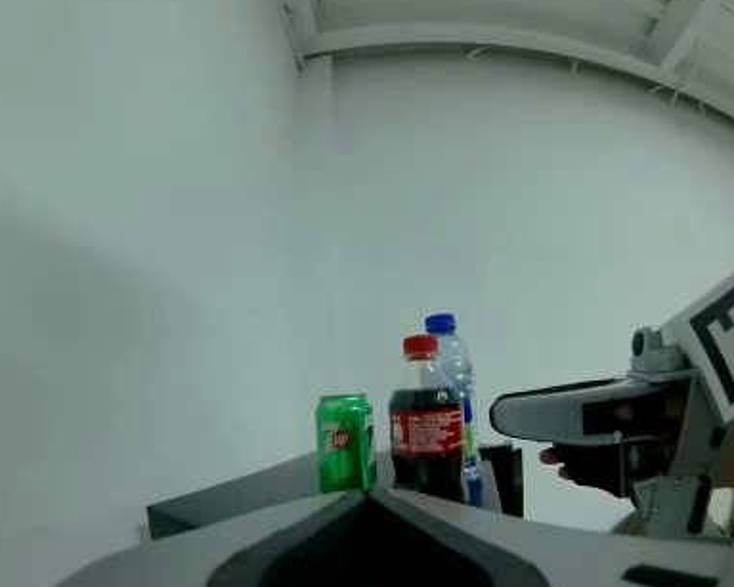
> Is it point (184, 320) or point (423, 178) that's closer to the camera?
point (184, 320)
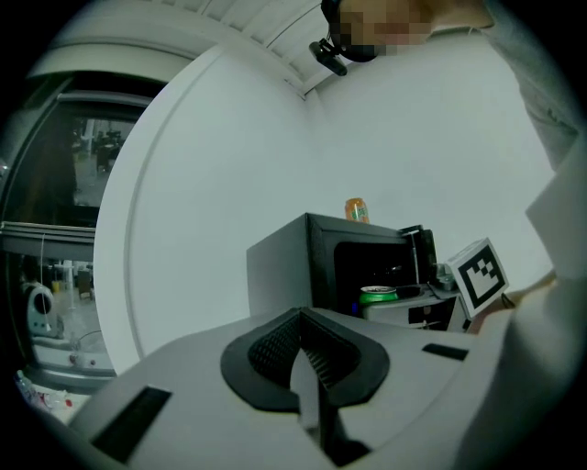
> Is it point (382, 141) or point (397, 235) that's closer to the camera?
point (397, 235)
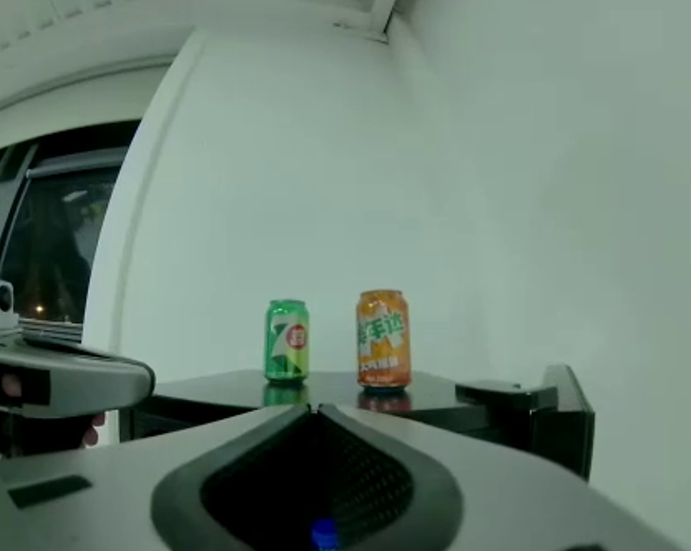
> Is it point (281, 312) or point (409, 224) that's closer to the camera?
point (281, 312)
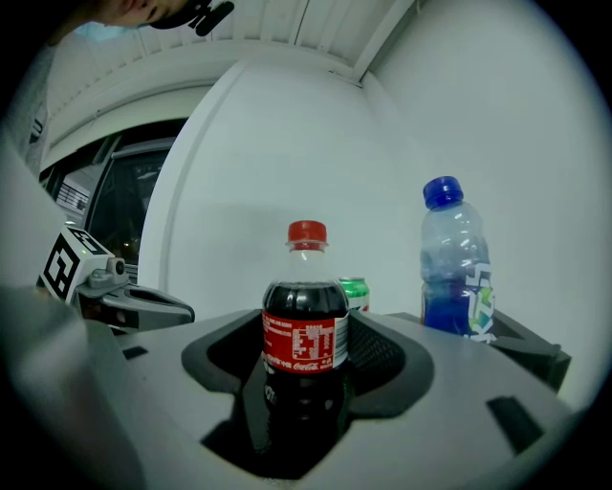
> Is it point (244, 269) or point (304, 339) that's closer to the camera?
point (304, 339)
